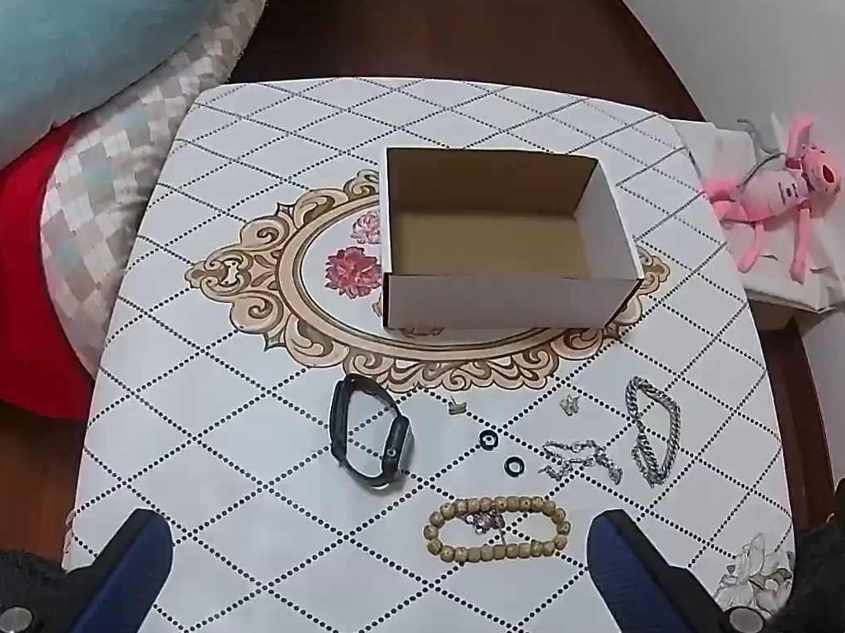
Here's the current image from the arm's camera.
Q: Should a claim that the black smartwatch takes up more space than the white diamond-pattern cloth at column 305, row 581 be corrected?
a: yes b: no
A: a
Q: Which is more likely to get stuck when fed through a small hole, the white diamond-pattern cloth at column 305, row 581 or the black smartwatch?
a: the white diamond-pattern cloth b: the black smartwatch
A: a
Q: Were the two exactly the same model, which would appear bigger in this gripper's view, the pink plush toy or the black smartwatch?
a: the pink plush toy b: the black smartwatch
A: b
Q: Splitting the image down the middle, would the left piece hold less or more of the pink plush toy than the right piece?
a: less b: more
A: a
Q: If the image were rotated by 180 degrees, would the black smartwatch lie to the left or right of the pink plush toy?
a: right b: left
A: a
